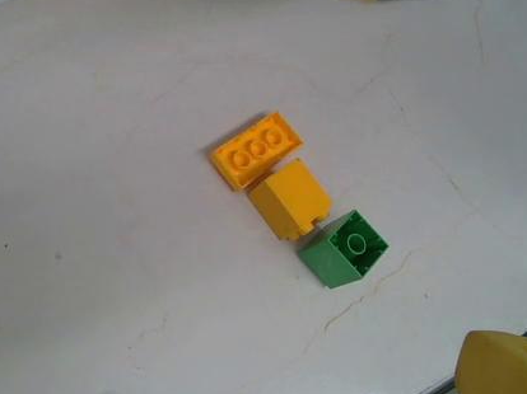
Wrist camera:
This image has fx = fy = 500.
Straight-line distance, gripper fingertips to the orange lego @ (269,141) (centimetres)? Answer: 26.2 cm
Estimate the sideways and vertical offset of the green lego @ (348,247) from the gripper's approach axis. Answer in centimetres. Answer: right by 8.8 cm / down by 10.0 cm
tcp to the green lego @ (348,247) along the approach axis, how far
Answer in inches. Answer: 7.3 in
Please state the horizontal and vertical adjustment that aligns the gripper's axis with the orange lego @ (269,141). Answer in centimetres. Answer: right by 4.6 cm / down by 5.8 cm
